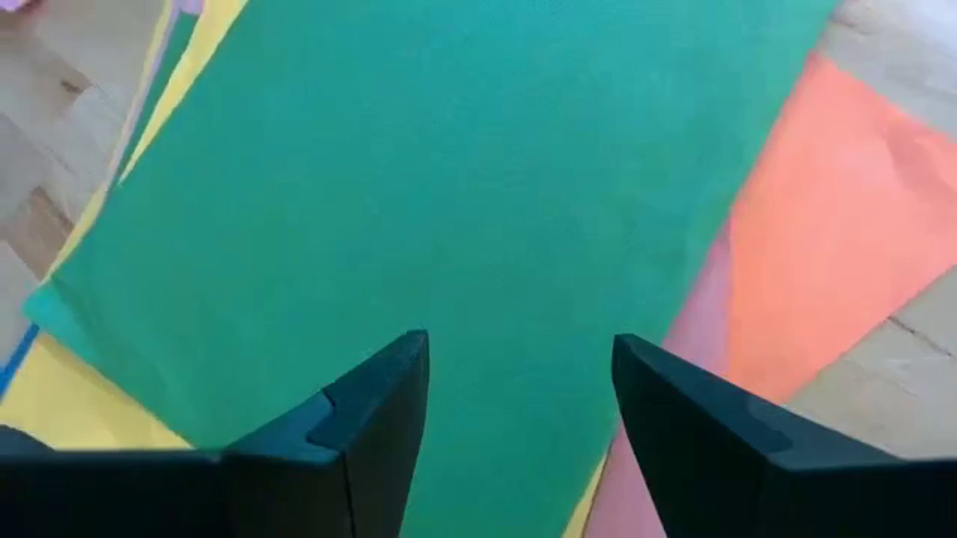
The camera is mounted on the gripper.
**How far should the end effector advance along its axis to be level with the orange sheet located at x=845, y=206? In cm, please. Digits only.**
5.9

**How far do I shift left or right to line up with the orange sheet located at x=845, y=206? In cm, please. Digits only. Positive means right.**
10.9

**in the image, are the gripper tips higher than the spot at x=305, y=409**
yes

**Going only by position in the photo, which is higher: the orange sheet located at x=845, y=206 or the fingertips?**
the orange sheet located at x=845, y=206

